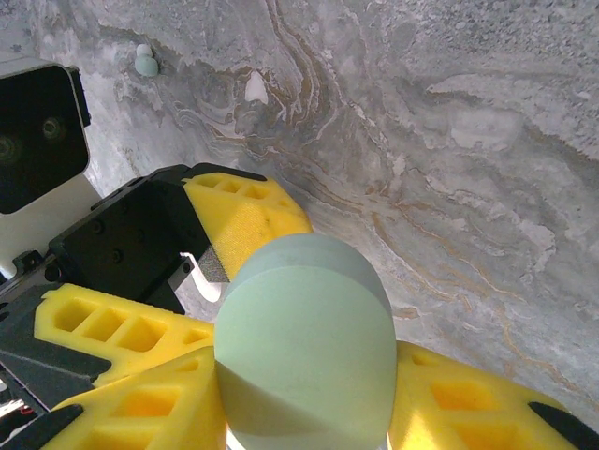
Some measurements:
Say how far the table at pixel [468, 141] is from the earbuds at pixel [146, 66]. 25.5 cm.
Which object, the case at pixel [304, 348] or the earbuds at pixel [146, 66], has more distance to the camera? The earbuds.
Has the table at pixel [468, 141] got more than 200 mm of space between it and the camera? No.
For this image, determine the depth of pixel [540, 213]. 12.8 cm.
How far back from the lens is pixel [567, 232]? 12.3 cm.
